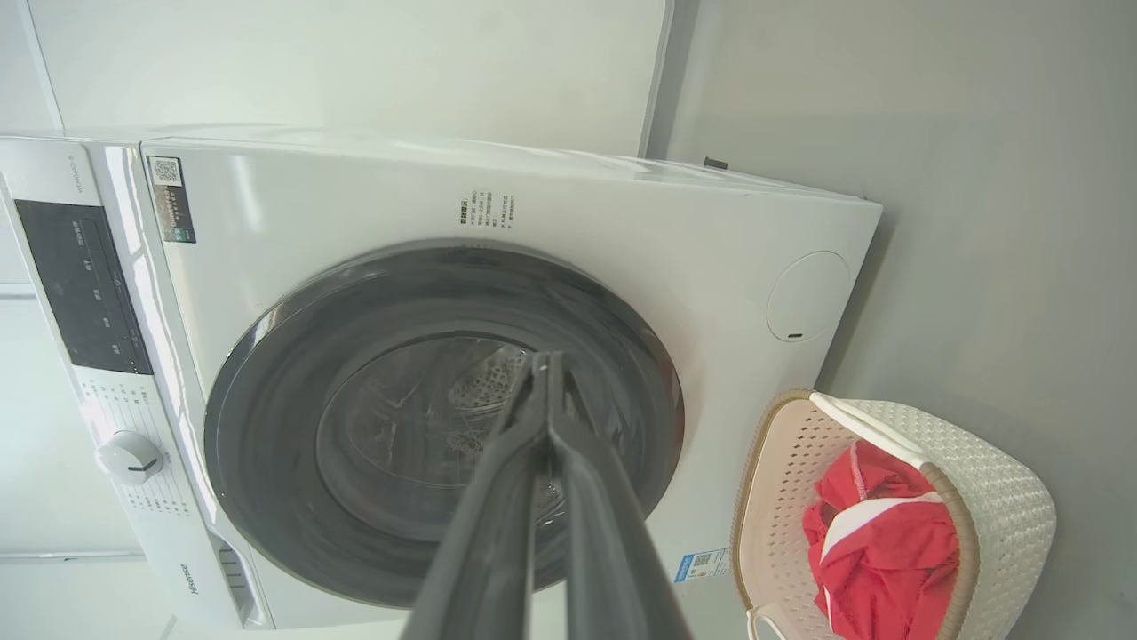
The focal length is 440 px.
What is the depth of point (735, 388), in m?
0.534
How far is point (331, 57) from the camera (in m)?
0.811
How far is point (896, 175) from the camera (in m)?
0.483
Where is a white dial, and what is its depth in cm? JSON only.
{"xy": [128, 456], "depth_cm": 44.1}
